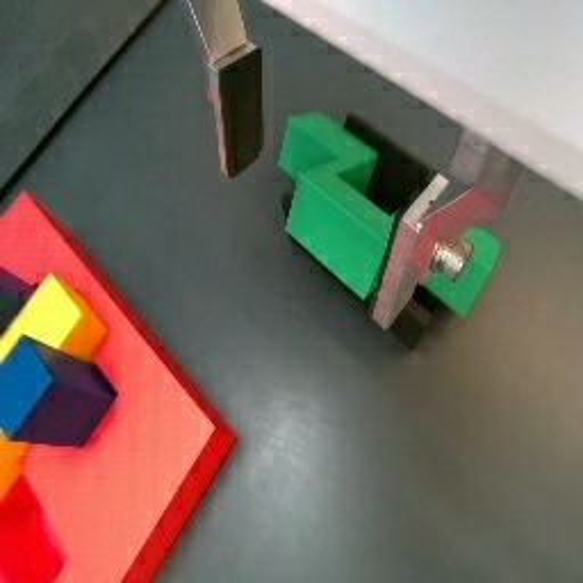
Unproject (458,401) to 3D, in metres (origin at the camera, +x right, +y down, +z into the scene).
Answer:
(0.123, 0.057, 0.251)

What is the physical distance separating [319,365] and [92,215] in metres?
0.248

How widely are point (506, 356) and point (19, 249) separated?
376 millimetres

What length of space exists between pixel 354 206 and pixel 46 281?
0.202 meters

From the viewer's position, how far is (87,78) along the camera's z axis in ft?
1.270

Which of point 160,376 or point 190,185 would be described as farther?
point 190,185

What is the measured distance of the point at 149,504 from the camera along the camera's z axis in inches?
8.34

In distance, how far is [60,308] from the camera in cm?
22.6

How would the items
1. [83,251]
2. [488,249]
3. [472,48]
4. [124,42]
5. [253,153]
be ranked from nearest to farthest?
[472,48]
[253,153]
[488,249]
[83,251]
[124,42]

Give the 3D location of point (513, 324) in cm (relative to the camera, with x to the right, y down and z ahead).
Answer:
(16.8, 1.7, 26.0)

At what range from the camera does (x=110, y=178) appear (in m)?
0.357

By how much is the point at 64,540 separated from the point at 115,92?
334 millimetres

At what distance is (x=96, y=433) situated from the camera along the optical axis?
22.9 cm

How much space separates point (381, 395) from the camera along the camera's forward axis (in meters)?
0.261

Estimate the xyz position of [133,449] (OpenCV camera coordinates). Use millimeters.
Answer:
(-95, 73, 223)

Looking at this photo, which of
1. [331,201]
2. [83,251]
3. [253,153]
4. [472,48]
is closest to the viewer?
[472,48]

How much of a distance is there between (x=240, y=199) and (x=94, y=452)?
191mm

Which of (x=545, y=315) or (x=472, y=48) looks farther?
(x=545, y=315)

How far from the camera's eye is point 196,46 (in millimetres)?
389

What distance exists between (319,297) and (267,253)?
54mm

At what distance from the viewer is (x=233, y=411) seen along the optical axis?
0.274 meters

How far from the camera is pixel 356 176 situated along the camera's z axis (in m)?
0.262

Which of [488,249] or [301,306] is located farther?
[301,306]
